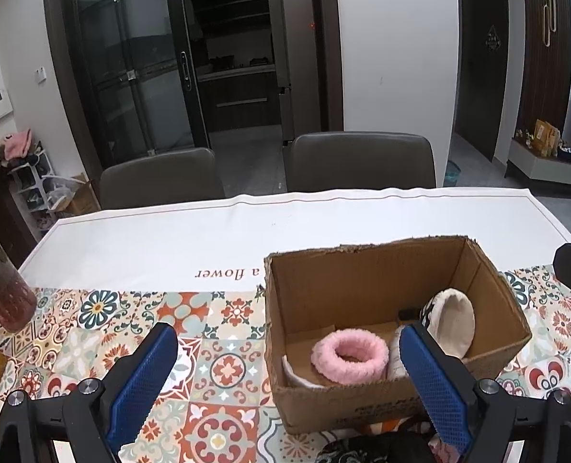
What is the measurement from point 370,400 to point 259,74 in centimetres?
341.7

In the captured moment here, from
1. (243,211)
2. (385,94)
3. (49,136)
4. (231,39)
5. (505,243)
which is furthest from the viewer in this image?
(231,39)

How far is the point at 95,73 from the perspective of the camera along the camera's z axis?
1.291m

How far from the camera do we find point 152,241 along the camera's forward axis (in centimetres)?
60.9

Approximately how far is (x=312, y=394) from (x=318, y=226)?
1.396 feet

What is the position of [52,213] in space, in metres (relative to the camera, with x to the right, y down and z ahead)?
(-1.497, -0.136, 1.463)

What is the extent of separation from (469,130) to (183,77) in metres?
3.102

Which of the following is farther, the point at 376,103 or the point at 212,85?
the point at 212,85

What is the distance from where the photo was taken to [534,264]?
0.430 meters

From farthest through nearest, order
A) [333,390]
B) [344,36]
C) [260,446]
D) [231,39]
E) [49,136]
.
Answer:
1. [231,39]
2. [49,136]
3. [344,36]
4. [260,446]
5. [333,390]

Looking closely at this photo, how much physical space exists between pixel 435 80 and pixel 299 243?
1225 millimetres

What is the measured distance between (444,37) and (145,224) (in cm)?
148.2

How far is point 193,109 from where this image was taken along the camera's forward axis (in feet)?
4.718

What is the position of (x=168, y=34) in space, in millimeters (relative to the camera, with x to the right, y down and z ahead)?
(-609, -1040, 1204)

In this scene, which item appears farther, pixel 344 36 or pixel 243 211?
pixel 344 36

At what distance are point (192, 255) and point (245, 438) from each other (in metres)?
0.364

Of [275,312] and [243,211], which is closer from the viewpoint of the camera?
[275,312]

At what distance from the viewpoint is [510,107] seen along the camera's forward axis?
194.6cm

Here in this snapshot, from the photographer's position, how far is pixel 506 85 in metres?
1.925

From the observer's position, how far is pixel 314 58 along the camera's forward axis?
52.21 inches

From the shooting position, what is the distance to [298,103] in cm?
153.8

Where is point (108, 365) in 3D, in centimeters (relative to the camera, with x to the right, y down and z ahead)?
(-27.7, 20.4, 36.4)

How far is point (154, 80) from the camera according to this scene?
1.360 meters
